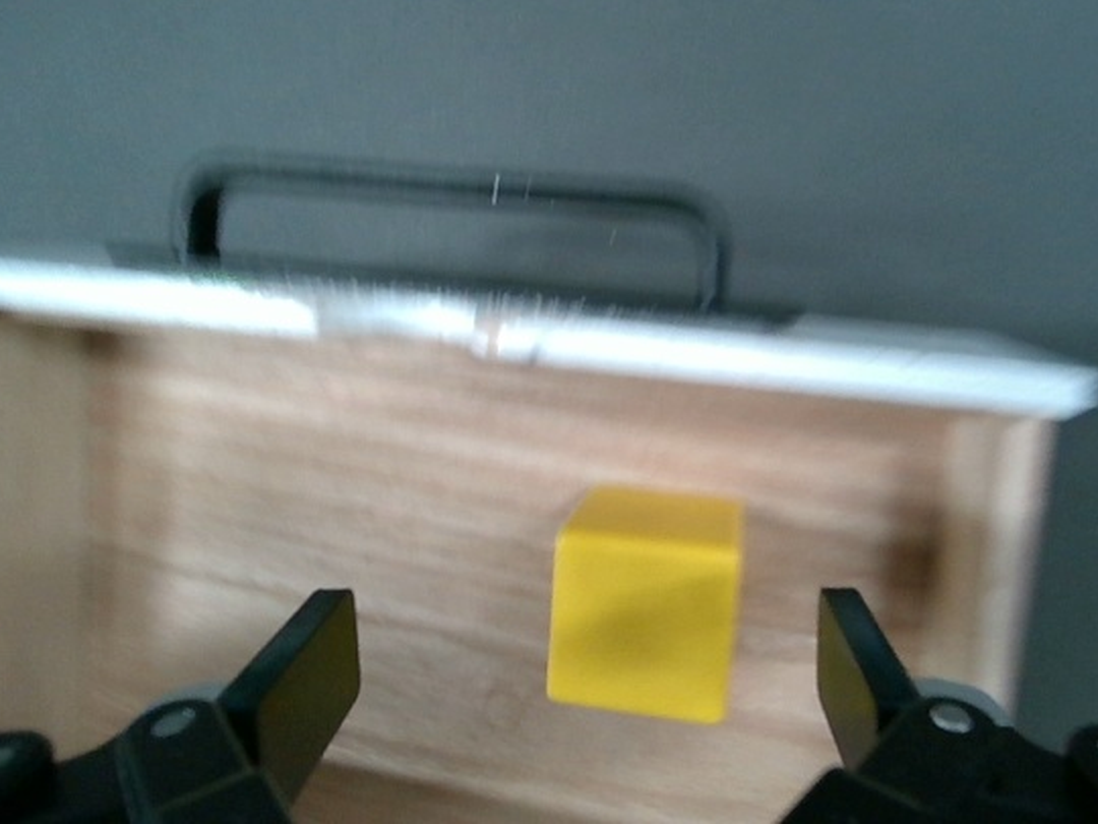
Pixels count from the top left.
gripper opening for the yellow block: 0.046 m.
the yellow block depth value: 0.194 m.
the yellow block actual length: 0.065 m.
